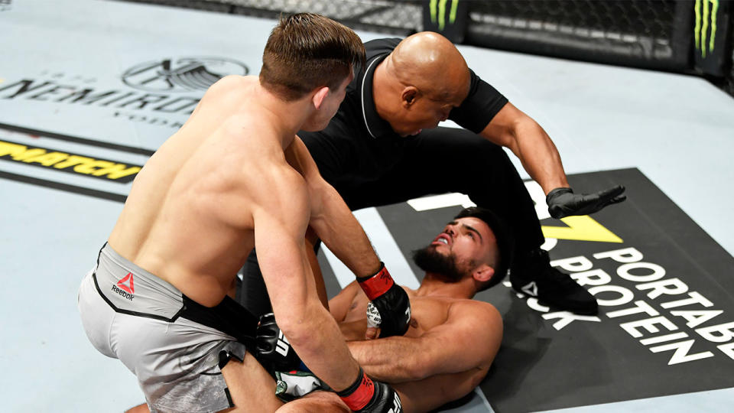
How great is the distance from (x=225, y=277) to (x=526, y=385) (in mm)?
1205

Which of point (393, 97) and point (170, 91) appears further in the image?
point (170, 91)

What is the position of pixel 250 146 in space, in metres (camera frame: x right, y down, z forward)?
(-0.29, -0.15, 1.94)

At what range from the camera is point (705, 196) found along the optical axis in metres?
3.94

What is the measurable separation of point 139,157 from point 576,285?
2.40m

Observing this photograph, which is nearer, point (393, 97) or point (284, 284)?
point (284, 284)

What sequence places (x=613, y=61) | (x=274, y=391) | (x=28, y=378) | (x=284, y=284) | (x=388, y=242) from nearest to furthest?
(x=284, y=284), (x=274, y=391), (x=28, y=378), (x=388, y=242), (x=613, y=61)

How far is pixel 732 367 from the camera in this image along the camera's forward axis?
9.25ft

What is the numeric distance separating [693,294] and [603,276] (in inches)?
14.1

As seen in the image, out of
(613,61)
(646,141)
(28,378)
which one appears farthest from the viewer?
(613,61)

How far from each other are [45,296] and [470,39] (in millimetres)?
3588

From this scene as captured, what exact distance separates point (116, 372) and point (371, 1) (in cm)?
403

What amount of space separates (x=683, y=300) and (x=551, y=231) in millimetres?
710

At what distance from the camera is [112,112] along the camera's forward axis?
4730 mm

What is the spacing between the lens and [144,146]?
4.37 meters

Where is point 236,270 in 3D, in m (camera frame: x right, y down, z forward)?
(-0.36, 0.18, 2.18)

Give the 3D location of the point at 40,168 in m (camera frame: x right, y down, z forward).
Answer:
(-1.71, -0.20, 4.16)

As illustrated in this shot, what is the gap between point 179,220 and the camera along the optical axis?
79.9 inches

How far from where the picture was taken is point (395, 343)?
253 cm

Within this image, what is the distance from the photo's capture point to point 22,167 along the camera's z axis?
416cm

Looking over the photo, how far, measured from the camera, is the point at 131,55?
18.1 ft

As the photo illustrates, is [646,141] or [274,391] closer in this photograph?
[274,391]

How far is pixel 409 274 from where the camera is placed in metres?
3.43
